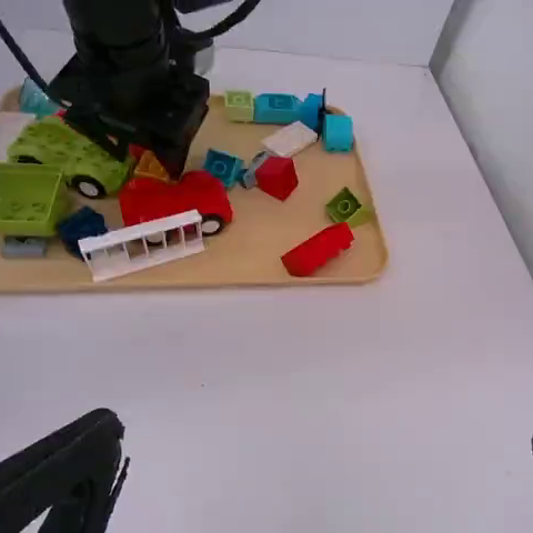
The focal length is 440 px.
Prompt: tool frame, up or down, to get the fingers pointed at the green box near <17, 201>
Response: down

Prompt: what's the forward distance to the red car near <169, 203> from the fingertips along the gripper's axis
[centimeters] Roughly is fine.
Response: 31 cm

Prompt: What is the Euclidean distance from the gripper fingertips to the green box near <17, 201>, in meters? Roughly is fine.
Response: 0.39 m

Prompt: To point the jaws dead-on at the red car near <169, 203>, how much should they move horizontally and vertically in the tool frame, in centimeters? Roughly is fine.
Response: 15 cm to the left, 4 cm down

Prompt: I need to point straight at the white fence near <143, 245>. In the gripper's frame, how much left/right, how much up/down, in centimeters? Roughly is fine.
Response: 16 cm to the left, 7 cm down

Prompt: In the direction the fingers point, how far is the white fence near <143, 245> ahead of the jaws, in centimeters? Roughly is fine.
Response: 27 cm

